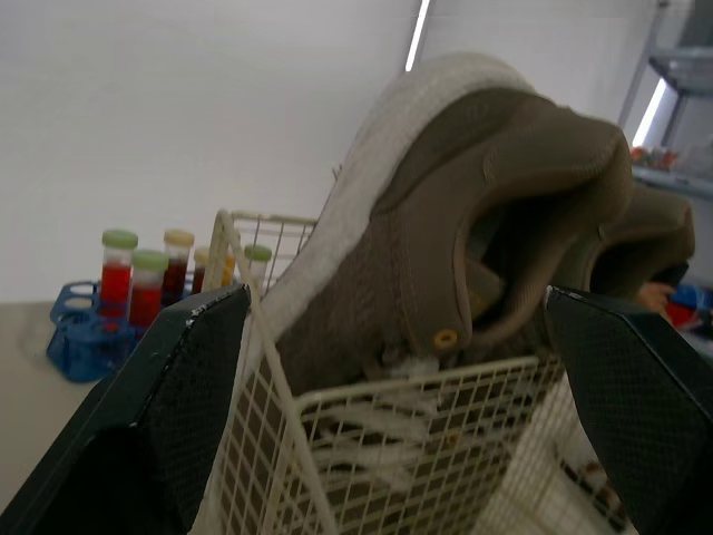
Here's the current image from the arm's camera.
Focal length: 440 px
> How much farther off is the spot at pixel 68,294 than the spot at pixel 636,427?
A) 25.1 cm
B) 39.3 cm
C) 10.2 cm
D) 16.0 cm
B) 39.3 cm
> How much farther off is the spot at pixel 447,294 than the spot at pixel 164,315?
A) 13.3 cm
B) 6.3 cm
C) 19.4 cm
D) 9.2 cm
B) 6.3 cm
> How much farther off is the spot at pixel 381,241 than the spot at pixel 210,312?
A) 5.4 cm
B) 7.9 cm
B) 7.9 cm
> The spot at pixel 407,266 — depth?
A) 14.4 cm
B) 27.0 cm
A) 14.4 cm
